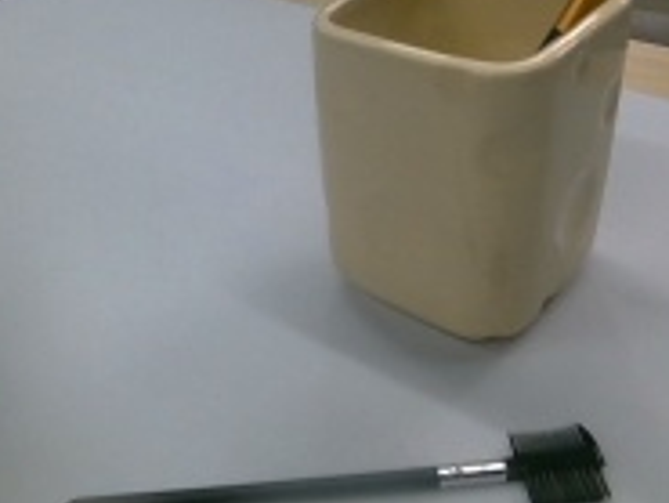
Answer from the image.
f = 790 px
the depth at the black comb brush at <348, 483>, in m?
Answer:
0.243 m
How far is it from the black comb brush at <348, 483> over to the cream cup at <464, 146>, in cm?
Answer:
10.6 cm
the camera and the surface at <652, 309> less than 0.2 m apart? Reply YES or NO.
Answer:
NO
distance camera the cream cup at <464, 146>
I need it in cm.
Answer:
23.1 cm
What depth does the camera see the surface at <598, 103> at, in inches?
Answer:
9.9 in
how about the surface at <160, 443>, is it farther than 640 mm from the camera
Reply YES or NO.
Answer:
NO
